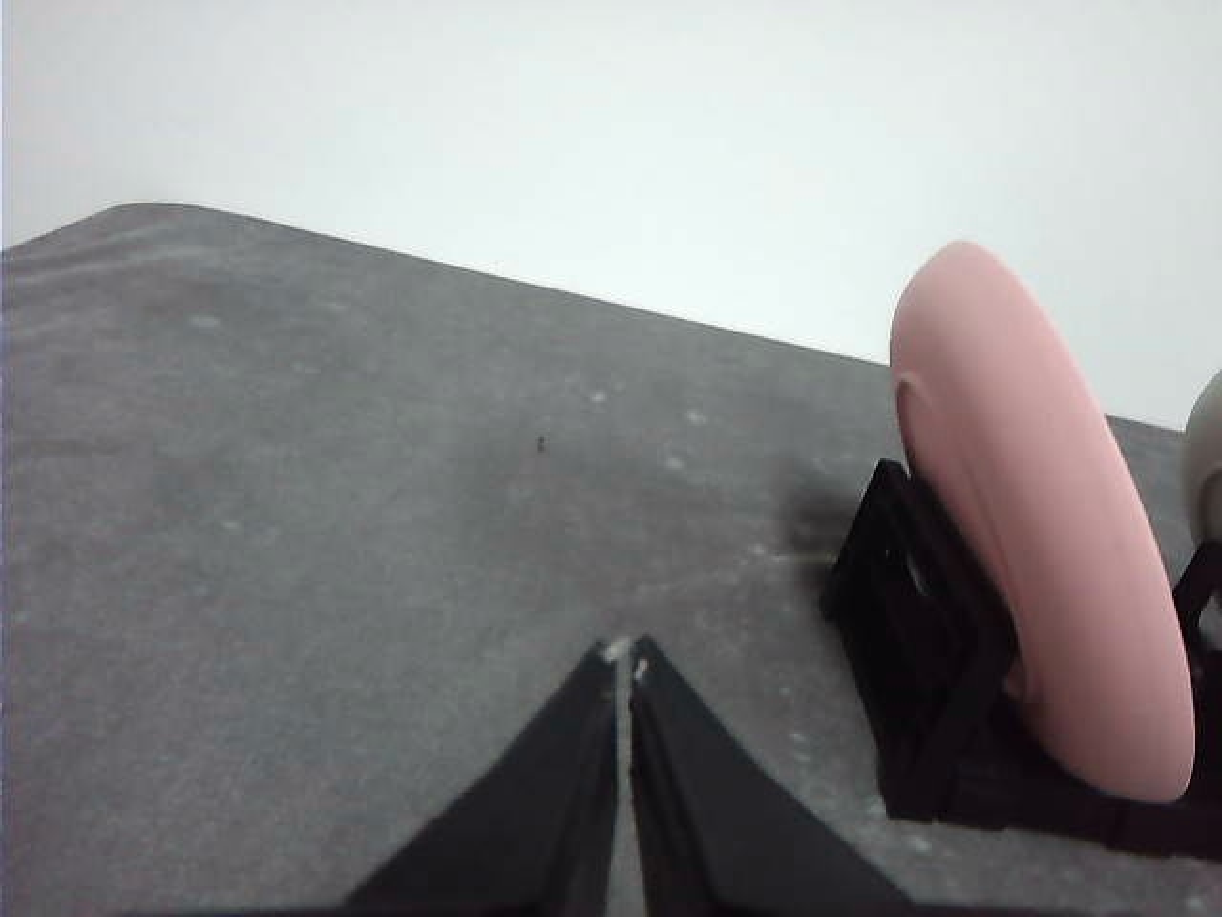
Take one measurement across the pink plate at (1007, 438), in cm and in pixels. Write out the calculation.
Actual size ≈ 17.8 cm
Edges: (929, 262), (1164, 799)
Size in pixels = √((1164 − 929)² + (799 − 262)²) = 586 px
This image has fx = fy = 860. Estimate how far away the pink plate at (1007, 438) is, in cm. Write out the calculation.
Depth = focal length × actual size ÷ size in pixels = 860 × 17.8 ÷ 586 = 26.1 cm
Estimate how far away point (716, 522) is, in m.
0.445
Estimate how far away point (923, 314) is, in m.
0.288
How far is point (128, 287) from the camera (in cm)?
53.1
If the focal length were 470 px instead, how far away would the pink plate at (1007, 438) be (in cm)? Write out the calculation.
Depth = focal length × actual size ÷ size in pixels = 470 × 17.8 ÷ 586 = 14.3 cm
